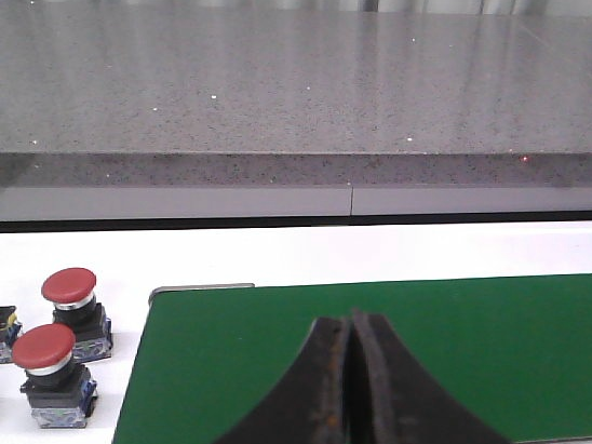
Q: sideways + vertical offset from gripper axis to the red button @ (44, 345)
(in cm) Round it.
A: left by 20 centimetres, down by 12 centimetres
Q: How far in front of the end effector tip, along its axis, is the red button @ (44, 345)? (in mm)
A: 214 millimetres
